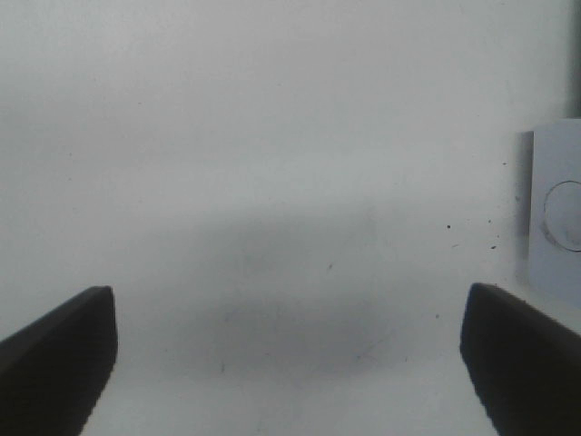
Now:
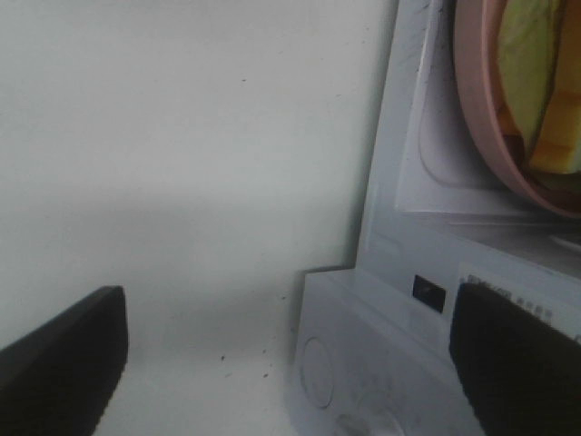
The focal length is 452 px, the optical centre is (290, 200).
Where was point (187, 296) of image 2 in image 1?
[410, 160]
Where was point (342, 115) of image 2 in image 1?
out of view
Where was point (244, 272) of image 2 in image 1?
[463, 135]
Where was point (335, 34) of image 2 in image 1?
out of view
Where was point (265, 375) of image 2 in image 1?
[493, 247]
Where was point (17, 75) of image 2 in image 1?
out of view
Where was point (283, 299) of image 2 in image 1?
[505, 163]
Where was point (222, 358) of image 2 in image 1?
[448, 227]
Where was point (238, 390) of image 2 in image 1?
[467, 261]
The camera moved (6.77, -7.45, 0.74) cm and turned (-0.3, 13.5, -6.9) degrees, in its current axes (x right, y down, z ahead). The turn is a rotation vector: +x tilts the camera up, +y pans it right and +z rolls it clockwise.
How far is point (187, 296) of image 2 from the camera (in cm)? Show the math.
In image 1: (410, 160)
Lens distortion: small
Corrected for the turn = (410, 160) rotated by (0.3, -13.5, 6.9) degrees = (305, 167)
Shift in y = 167 - 296 = -129 px
Pixels from centre = 167 - 200 = -33 px
Depth = (focal length * move down - pixels from centre * move ahead) / shift = (452 * (-7.45) - (-33) * 0.74) / (-129) = (-3367.4 - (-24.42)) / (-129) = -3342.98 / (-129) = 25.9 cm
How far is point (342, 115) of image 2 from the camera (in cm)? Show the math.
In image 1: out of view, so can't triangulate
Estimated depth: about 28.1 cm
